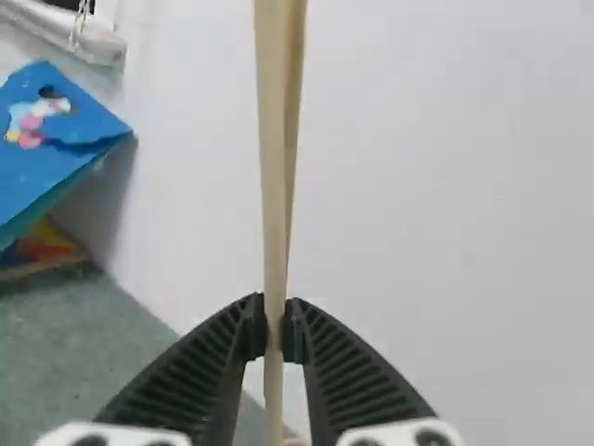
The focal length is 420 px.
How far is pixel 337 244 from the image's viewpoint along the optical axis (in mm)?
382

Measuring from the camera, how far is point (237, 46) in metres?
0.391

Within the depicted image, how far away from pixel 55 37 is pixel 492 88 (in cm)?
46.0

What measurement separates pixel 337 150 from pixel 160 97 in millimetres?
215

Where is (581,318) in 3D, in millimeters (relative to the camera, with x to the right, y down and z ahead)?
(196, 67, 298)

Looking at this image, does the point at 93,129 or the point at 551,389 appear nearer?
the point at 551,389

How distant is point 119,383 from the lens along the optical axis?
405mm

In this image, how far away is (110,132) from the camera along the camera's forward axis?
18.15 inches

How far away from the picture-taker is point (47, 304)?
1.495ft

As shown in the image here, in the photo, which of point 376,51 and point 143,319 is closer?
point 376,51

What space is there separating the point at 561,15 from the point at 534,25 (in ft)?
0.054

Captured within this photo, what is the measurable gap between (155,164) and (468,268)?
0.345 m

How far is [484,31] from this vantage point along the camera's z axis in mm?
291

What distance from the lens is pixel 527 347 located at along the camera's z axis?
0.320 m

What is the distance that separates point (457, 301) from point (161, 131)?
1.135ft

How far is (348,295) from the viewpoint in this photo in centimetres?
38.7

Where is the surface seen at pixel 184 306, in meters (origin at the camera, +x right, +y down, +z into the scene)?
(-0.143, 0.097, 0.492)

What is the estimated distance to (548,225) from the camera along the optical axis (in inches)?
11.69

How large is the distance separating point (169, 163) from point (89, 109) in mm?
116

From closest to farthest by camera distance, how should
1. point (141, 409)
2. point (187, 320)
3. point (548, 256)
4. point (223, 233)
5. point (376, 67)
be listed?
point (141, 409) < point (548, 256) < point (376, 67) < point (223, 233) < point (187, 320)

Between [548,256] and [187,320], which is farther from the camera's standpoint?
[187,320]

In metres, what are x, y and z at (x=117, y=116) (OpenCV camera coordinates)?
(-0.218, -0.123, 0.484)

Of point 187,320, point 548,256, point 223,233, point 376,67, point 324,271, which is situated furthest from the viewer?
point 187,320
